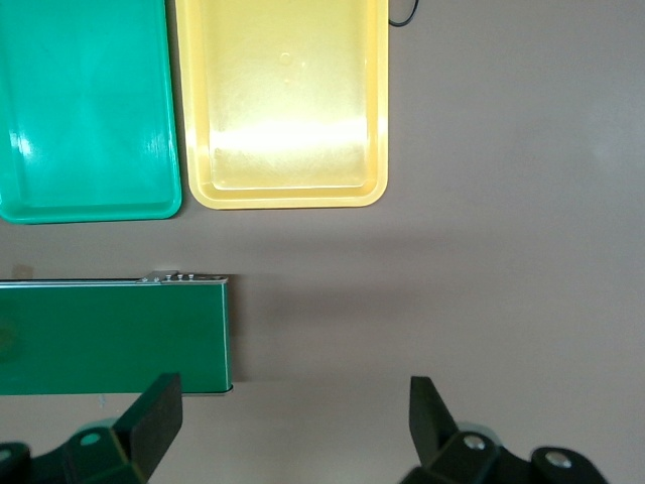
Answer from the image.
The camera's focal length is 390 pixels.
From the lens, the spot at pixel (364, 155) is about 53.9 centimeters away.
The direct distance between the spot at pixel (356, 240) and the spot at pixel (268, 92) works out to 23.5 centimeters.
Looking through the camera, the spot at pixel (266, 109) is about 52.6 centimeters away.
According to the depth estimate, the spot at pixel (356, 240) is 55.6 centimeters from the camera.
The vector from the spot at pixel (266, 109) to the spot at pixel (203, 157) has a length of 10.8 centimeters.
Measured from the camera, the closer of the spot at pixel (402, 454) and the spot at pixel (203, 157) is the spot at pixel (203, 157).
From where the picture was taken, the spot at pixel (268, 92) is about 52.3 centimeters away.
